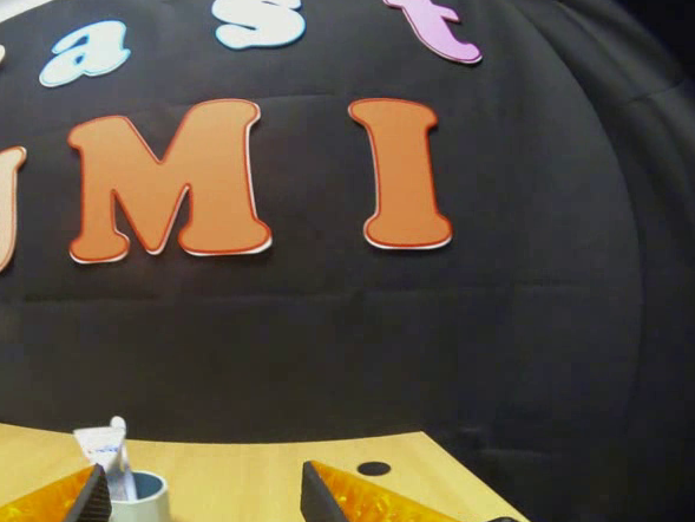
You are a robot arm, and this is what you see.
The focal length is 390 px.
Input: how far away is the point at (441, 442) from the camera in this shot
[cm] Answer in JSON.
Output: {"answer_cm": 63.3}
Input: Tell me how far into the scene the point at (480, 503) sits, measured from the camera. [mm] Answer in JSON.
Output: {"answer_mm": 364}
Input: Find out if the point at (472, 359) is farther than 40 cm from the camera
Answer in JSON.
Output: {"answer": true}
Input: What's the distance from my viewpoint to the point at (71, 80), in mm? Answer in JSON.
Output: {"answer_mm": 561}
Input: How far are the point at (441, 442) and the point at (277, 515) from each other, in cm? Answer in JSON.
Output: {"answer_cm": 38.6}
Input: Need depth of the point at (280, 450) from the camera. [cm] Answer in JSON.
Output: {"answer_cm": 55.9}
